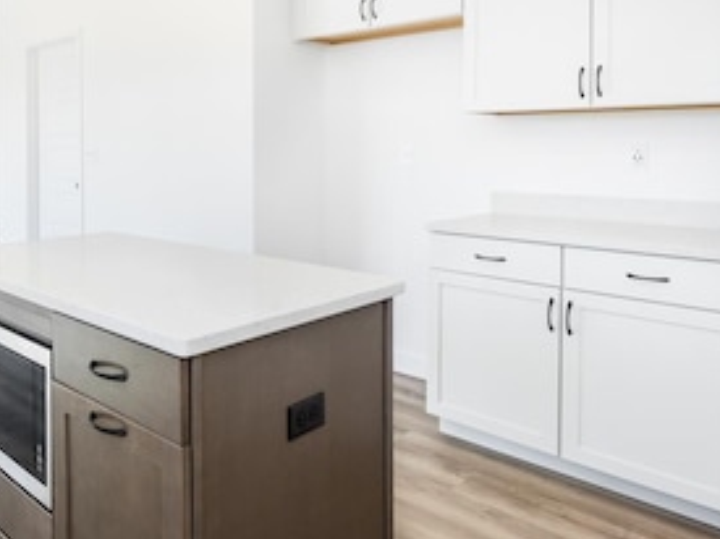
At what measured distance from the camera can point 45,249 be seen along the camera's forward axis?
2.04 m

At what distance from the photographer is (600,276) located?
9.02ft

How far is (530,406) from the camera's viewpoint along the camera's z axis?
9.82 feet

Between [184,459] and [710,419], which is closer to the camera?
[184,459]

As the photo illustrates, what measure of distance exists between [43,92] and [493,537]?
15.6 feet

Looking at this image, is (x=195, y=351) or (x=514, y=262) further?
(x=514, y=262)

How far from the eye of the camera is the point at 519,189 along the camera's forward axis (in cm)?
346

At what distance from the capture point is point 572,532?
8.68ft

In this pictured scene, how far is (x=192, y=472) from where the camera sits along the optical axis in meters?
1.27

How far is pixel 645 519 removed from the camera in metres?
2.79

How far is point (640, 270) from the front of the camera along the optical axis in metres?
2.68

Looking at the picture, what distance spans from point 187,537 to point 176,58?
328cm

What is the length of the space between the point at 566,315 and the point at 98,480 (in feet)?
6.29

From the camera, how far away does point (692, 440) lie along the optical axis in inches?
105

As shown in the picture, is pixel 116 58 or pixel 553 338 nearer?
pixel 553 338

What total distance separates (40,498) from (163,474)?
0.53 metres

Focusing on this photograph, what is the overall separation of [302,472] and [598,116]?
2.30 m

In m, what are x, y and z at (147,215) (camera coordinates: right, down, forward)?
(-1.42, -0.35, 4.34)

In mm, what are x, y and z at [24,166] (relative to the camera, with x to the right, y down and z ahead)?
(-2952, -883, 5469)

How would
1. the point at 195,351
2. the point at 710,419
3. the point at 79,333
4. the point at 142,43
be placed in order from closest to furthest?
1. the point at 195,351
2. the point at 79,333
3. the point at 710,419
4. the point at 142,43

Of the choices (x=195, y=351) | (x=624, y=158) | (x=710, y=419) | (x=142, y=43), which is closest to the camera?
(x=195, y=351)

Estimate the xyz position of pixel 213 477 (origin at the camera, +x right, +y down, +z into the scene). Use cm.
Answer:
(-29, 38, 131)

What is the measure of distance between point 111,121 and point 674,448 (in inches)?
143
